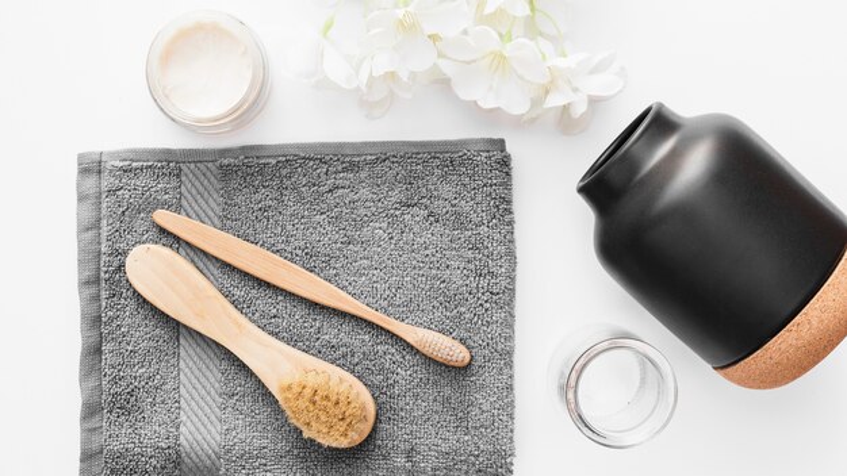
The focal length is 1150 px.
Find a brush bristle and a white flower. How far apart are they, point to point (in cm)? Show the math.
Brush bristle: pixel (325, 409), depth ≈ 58.1 cm
White flower: pixel (493, 69), depth ≈ 57.6 cm
Offset across the image ≈ 19.1 cm
Depth offset = 58.1 - 57.6 = 0.5 cm
Total distance = √(offset across the image² + depth offset²) = √(19.1² + 0.5²) = 19.1 cm
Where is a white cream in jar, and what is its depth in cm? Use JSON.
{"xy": [207, 72], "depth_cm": 60.4}
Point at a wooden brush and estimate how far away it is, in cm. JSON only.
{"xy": [305, 286], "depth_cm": 60.8}
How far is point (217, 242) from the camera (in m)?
0.610
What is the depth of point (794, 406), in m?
0.618
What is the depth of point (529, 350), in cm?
61.7
